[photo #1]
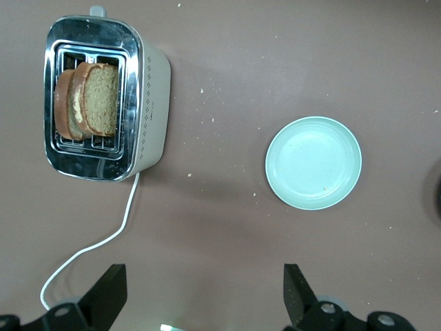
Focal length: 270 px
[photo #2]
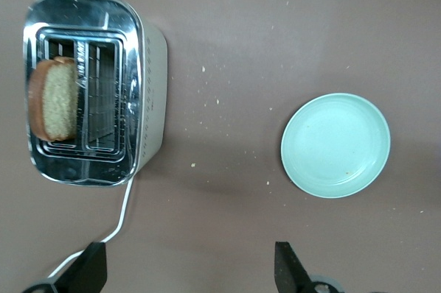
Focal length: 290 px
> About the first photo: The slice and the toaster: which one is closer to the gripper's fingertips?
the slice
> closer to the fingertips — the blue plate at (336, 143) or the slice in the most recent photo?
the slice
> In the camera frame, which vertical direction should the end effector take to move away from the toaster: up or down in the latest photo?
down
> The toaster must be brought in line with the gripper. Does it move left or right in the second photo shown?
right
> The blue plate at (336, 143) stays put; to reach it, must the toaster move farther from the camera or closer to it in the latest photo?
farther
